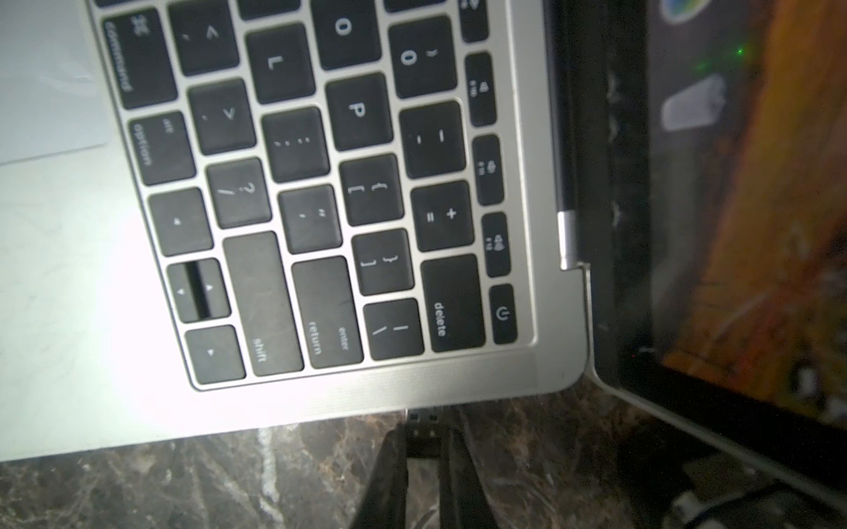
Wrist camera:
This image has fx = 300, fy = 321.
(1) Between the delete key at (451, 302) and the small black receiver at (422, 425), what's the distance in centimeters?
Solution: 4.0 centimetres.
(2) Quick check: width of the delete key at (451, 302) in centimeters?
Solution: 1.5 centimetres.
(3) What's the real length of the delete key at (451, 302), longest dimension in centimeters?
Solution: 2.4 centimetres.
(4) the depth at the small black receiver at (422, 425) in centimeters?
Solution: 9.3 centimetres.
